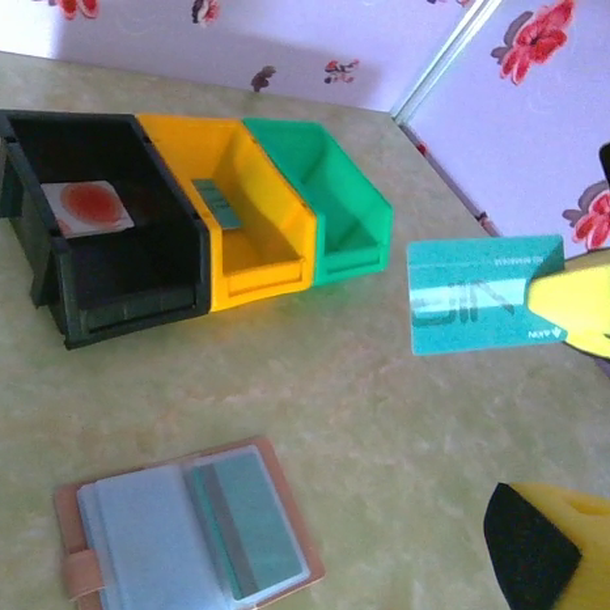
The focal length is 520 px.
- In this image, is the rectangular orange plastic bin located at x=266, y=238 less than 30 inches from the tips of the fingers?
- Yes
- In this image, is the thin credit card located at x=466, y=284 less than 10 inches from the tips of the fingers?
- Yes
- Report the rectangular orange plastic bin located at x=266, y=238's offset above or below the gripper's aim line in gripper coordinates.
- 4.3 inches down
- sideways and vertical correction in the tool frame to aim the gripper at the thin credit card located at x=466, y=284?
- 4.3 inches right, then 1.4 inches down
